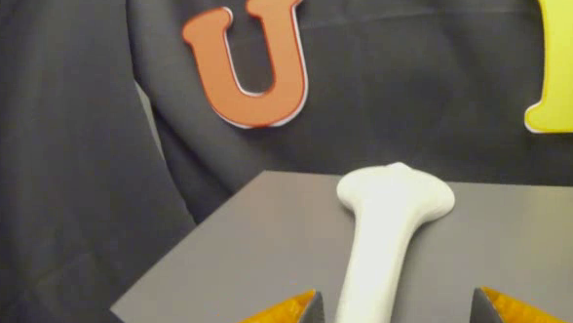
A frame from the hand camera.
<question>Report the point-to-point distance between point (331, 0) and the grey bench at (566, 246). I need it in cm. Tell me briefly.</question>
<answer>The distance is about 45.6 cm.</answer>
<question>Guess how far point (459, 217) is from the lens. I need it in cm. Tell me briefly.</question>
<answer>23.0 cm, roughly.</answer>
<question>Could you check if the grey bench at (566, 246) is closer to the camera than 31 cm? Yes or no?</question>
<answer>Yes.</answer>
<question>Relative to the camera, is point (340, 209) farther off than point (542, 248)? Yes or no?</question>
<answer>Yes.</answer>
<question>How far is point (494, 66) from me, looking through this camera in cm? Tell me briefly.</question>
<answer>I'd estimate 34.4 cm.</answer>
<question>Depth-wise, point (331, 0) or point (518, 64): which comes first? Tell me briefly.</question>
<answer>The nearer one is point (518, 64).</answer>
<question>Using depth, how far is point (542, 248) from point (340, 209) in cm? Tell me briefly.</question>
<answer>About 18.4 cm.</answer>
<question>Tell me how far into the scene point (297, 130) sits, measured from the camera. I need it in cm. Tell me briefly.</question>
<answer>About 53.6 cm from the camera.</answer>
